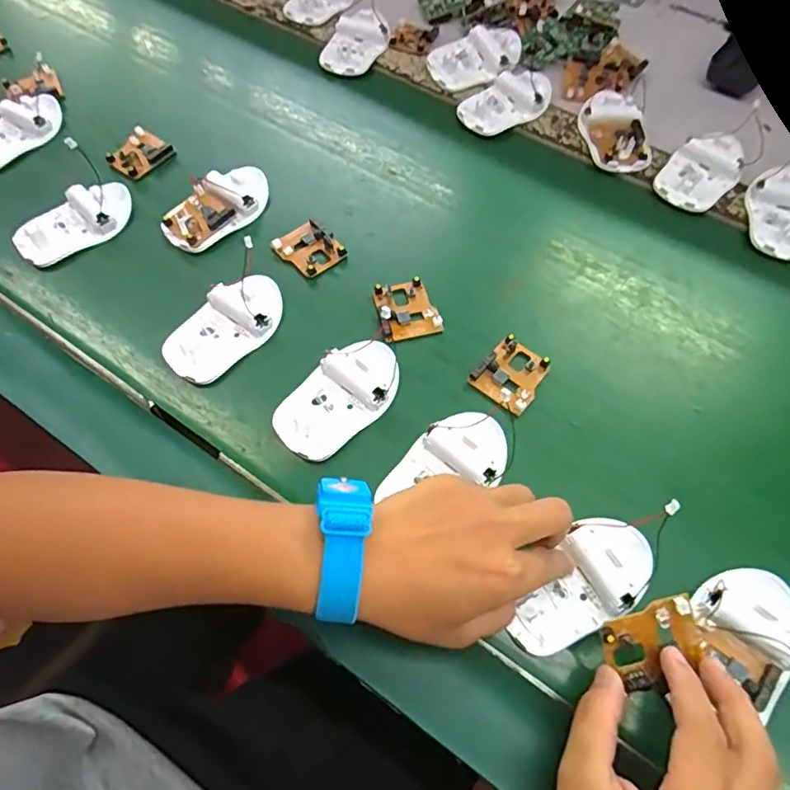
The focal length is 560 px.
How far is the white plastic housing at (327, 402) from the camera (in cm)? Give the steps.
Opposite edges: (390, 348), (289, 450)
True size ≈ 10.0 cm
Apparent size = √((390 − 289)² + (450 − 348)²) = 144 px
Depth = focal length × true size / apparent size = 560 × 10.0 / 144 = 38.9 cm
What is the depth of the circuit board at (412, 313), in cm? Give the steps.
Opposite edges: (381, 331), (442, 318)
True size ≈ 4.8 cm
Apparent size = √((442 − 381)² + (331 − 318)²) = 62 px
Depth = focal length × true size / apparent size = 560 × 4.8 / 62 = 43.4 cm
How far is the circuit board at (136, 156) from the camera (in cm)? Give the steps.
Opposite edges: (119, 173), (158, 137)
True size ≈ 4.9 cm
Apparent size = √((158 − 119)² + (173 − 137)²) = 53 px
Depth = focal length × true size / apparent size = 560 × 4.9 / 53 = 51.8 cm
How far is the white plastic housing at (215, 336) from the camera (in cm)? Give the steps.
Opposite edges: (273, 280), (178, 376)
True size ≈ 10.0 cm
Apparent size = √((273 − 178)² + (376 − 280)²) = 135 px
Depth = focal length × true size / apparent size = 560 × 10.0 / 135 = 41.5 cm
